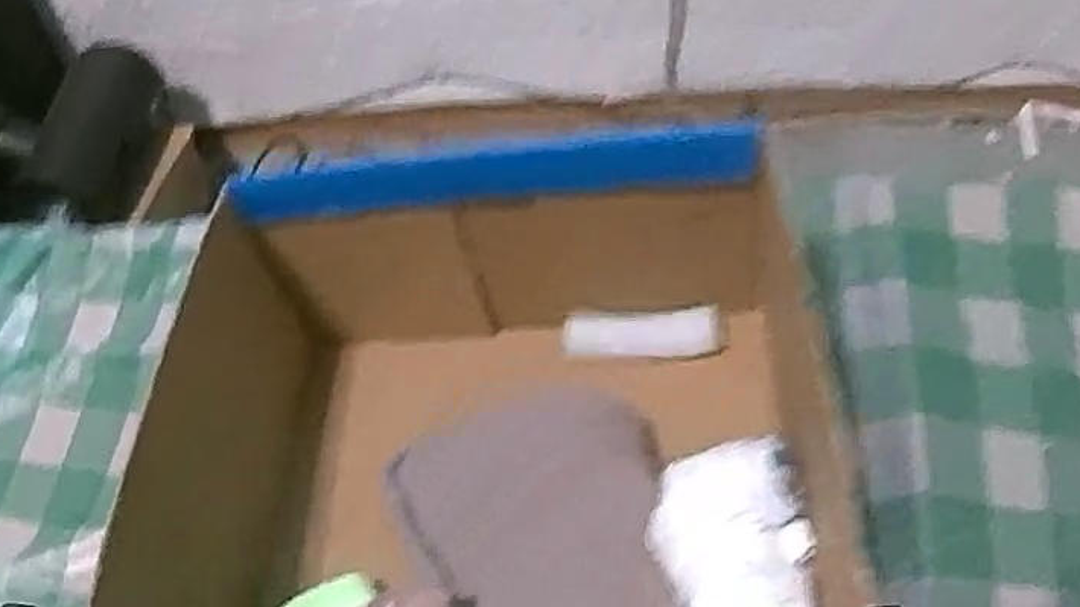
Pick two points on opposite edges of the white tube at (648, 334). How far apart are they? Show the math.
Physical span ≈ 7.1 cm
Endpoints: (561, 340), (719, 330)
Apparent span = √((719 - 561)² + (340 - 330)²) = 158 px
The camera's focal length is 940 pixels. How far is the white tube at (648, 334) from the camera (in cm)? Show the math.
Distance from the camera = focal length · physical span / apparent span = 940 · 7.1 / 158 = 42.2 cm
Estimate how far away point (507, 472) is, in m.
0.36
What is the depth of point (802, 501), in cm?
28.6
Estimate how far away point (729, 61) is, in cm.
95.2
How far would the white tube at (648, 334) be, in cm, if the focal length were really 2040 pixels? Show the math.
Distance from the camera = focal length · physical span / apparent span = 2040 · 7.1 / 158 = 91.7 cm
